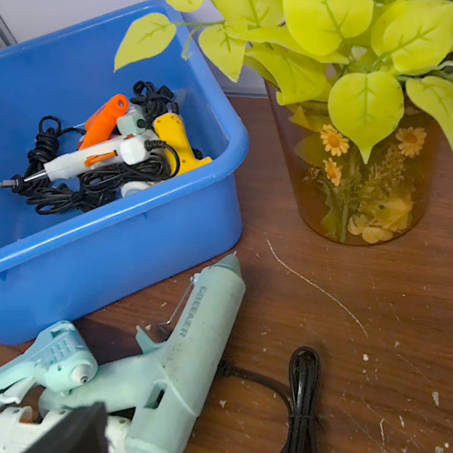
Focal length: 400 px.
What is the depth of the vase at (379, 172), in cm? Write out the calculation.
Actual size ≈ 13.3 cm
Edge pixels: (285, 161), (430, 179)
Size in pixels = √((430 - 285)² + (179 - 161)²) = 146 px
Distance from the camera = focal length × actual size / size in pixels = 400 × 13.3 / 146 = 36.4 cm
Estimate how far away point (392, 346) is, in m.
0.339
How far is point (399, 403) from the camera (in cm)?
30.9
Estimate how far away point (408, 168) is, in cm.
34.7
